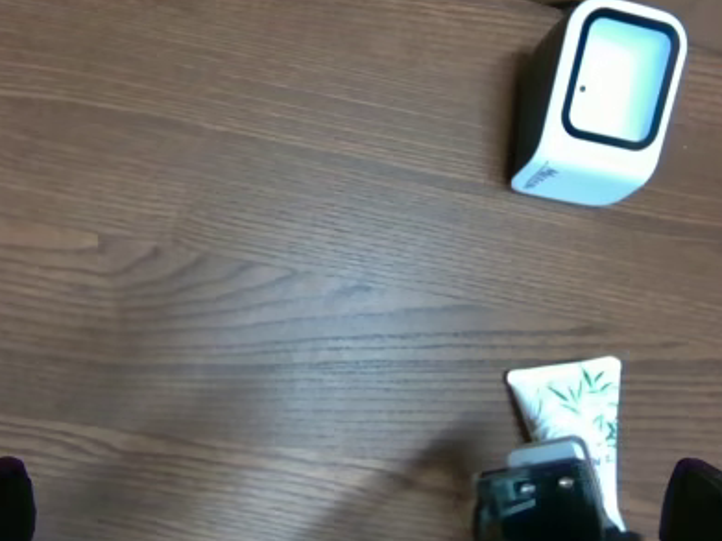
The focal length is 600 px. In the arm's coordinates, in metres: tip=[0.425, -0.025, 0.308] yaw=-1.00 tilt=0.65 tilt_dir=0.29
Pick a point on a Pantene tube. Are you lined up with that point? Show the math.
Pantene tube: at (565, 392)
Spot straight below the gripper: (237, 404)
Error right in the image ≈ 0.239 m
Error up in the image ≈ 0.009 m
Image right, in the arm's axes = (cos(yaw), sin(yaw)) = (cos(-1.00), sin(-1.00)) = (0.540, -0.841)
Image up, in the arm's axes = (-sin(yaw), cos(yaw)) = (0.841, 0.540)
Move = error right × image right + error up × image up = 0.239 × (0.540, -0.841) + 0.009 × (0.841, 0.540) = (0.137, -0.196) m
New position = tip + move = (0.425, -0.025) + (0.137, -0.196) = (0.562, -0.221) m
Distance to move = √(0.137² + (-0.196)²) = 0.239 m
Lined up (within 0.02 m)? 0.239 ≥ 0.02, so no
